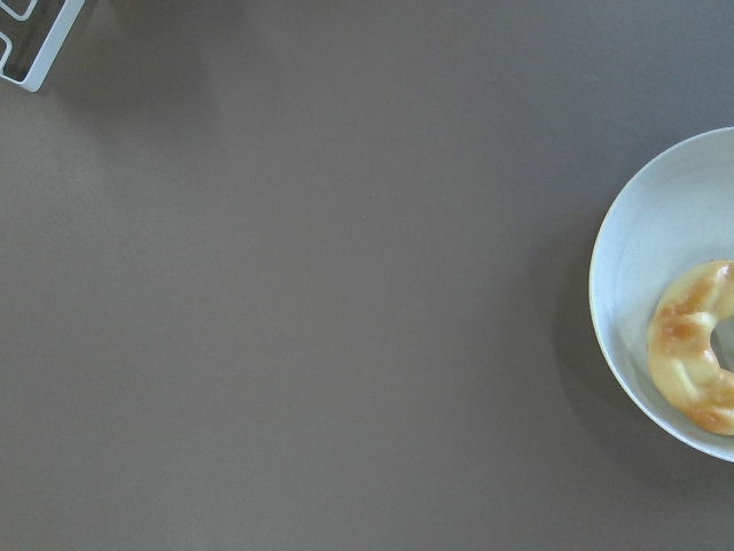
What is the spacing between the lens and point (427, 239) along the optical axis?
0.36 meters

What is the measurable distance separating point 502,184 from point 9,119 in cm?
36.1

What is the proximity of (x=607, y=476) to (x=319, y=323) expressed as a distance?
20.5 cm

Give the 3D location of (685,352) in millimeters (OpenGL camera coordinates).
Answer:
(183, -43, -307)

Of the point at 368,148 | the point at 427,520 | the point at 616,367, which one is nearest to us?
the point at 616,367

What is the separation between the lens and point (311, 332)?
35.6 centimetres

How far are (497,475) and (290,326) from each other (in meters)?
0.16

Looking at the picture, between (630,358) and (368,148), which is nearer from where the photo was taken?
(630,358)

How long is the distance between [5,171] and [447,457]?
0.37m

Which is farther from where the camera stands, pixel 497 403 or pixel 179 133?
pixel 179 133

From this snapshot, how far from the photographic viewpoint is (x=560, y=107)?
1.168ft

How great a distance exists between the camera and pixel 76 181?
1.255ft

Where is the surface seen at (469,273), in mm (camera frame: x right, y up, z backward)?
(67, 3, -351)

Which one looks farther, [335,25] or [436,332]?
[335,25]

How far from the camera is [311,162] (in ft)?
1.21

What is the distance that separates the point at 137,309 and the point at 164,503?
13.1 cm

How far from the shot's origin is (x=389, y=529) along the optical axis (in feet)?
1.11

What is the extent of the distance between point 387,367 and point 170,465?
159 millimetres

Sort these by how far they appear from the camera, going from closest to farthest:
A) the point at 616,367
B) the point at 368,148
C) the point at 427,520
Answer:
the point at 616,367, the point at 427,520, the point at 368,148

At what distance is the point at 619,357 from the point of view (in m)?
0.33

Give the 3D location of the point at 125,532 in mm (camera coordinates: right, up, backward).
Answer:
(-161, -169, -355)

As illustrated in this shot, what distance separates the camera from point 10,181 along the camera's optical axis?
38.8cm

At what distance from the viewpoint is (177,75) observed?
0.38 metres
